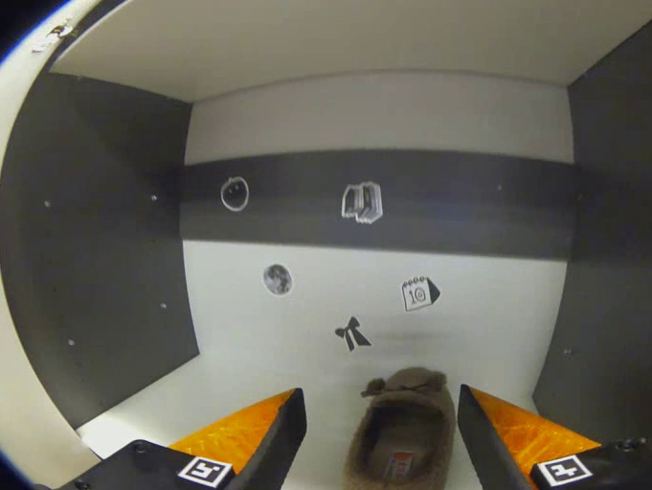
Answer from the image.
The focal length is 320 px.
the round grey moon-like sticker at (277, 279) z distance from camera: 36.8 centimeters.
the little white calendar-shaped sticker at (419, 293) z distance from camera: 31.4 centimeters.
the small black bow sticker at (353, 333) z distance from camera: 34.5 centimeters.
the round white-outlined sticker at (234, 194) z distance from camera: 37.4 centimeters.
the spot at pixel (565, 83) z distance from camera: 21.6 centimeters.
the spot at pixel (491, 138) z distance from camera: 27.0 centimeters.
